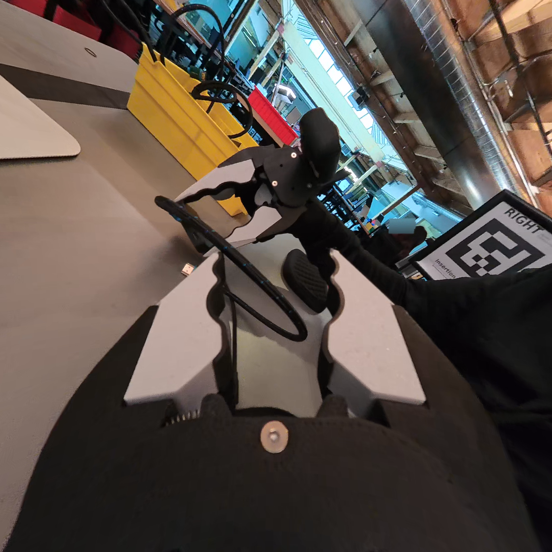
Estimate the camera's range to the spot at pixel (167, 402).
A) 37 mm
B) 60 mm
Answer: B
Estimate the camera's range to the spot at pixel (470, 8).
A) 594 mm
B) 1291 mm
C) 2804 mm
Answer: C
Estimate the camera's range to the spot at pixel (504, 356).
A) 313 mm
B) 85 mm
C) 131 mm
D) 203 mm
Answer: A
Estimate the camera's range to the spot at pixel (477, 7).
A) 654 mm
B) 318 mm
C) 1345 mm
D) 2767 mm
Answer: D
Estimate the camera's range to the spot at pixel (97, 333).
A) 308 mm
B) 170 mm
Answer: B
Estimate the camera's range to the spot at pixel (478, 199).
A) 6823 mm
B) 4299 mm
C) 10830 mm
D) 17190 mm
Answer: B
